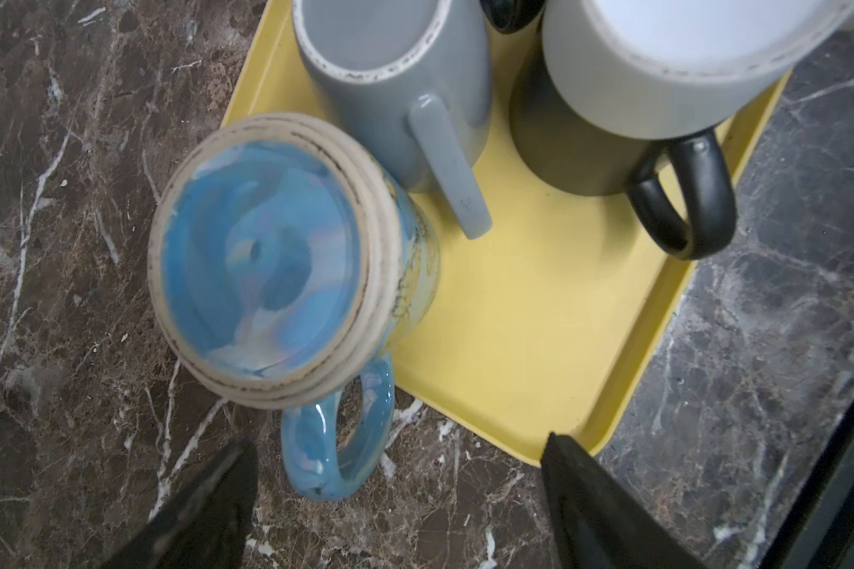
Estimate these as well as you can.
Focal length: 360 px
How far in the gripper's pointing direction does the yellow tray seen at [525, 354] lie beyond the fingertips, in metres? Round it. 0.09 metres
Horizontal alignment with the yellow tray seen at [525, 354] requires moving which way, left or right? Right
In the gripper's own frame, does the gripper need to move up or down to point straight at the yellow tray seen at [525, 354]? Down
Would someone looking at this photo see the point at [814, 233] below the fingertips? No
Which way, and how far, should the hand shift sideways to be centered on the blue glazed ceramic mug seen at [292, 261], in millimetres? 30 millimetres to the left
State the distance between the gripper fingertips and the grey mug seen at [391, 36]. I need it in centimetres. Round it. 11 centimetres
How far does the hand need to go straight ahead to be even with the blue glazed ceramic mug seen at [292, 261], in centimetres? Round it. 3 centimetres
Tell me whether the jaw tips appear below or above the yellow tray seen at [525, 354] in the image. Below
